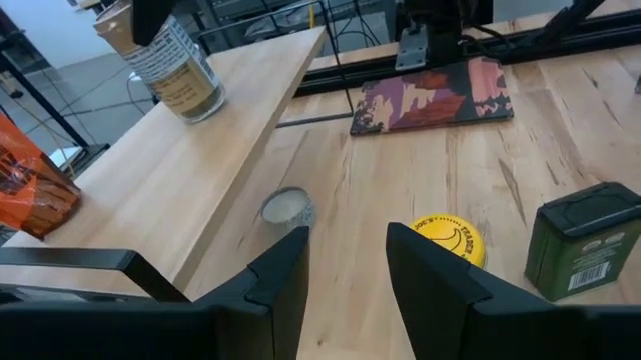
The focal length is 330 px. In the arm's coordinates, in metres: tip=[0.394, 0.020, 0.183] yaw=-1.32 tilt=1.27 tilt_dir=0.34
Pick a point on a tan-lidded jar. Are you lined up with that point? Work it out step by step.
Tan-lidded jar: pixel (176, 66)
Where the gripper would land if it went straight down: below the picture
Offset right in the picture: about -0.133 m
Offset up in the picture: about 0.206 m
Picture right, in the arm's axes = (cos(yaw), sin(yaw)) = (cos(-1.32), sin(-1.32)) = (0.248, -0.969)
Picture up, in the arm's axes = (-sin(yaw), cos(yaw)) = (0.969, 0.248)
Move = offset right * picture right + offset up * picture up = -0.133 * (0.248, -0.969) + 0.206 * (0.969, 0.248) = (0.167, 0.180) m
Goal = tip + move = (0.394, 0.020) + (0.167, 0.180) = (0.561, 0.200) m
Distance to move = sqrt(0.167^2 + 0.180^2) = 0.246 m
Lined up (within 0.02 m)? 0.246 >= 0.02, so no
